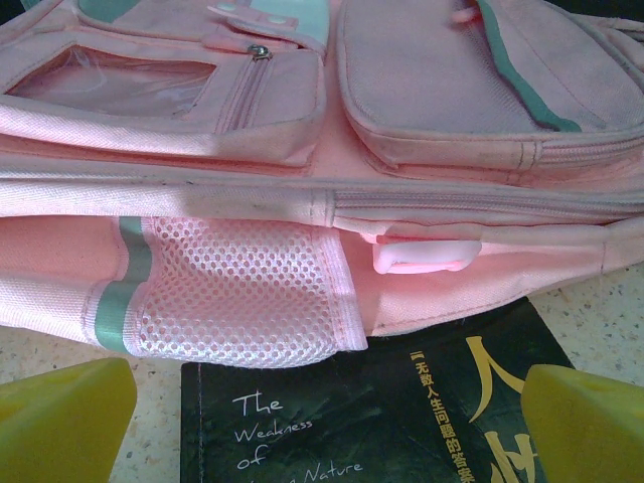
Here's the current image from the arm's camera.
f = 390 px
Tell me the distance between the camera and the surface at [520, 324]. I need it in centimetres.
Around 16.8 centimetres
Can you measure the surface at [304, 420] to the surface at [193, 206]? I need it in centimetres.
Around 8.6 centimetres
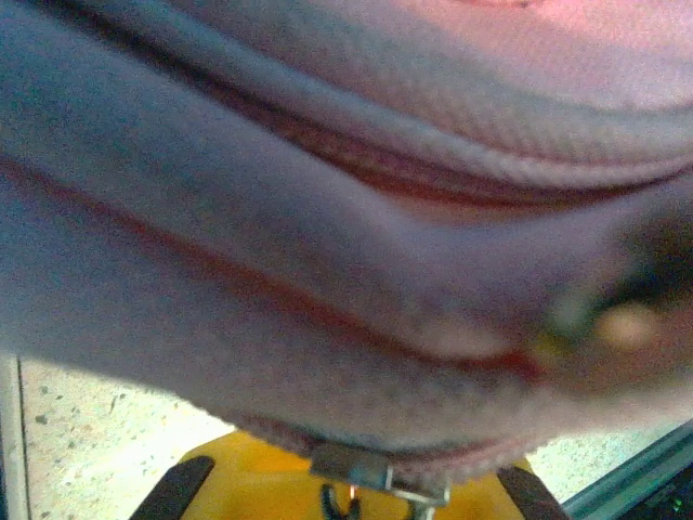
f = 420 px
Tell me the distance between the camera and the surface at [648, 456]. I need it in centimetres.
Around 39.4 centimetres
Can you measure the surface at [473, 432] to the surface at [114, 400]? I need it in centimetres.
Around 16.2 centimetres
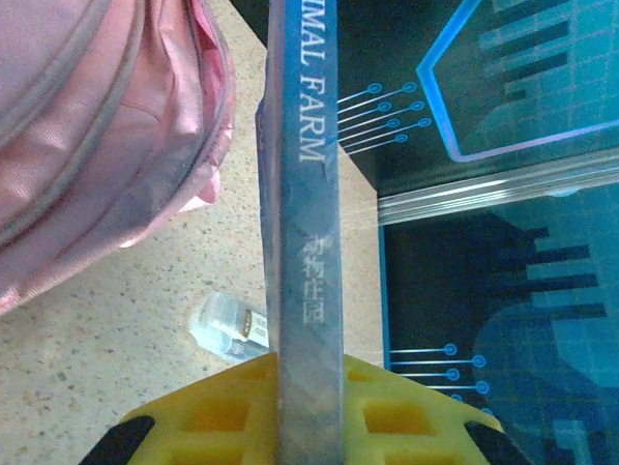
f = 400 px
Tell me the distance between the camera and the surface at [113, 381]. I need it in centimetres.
Around 21.8 centimetres
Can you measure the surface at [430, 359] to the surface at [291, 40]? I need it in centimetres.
Around 64.7 centimetres
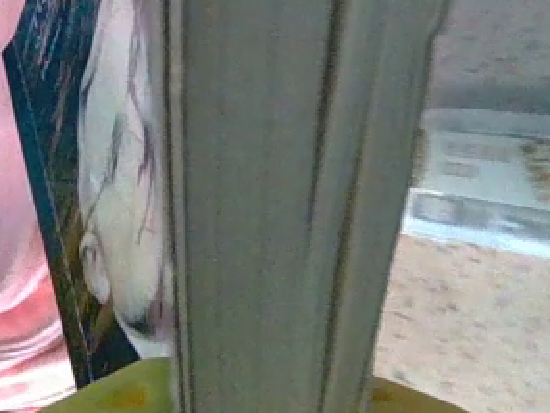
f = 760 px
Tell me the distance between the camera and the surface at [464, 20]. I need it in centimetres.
Around 28.4 centimetres
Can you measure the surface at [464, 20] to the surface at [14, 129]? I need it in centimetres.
Around 20.2 centimetres
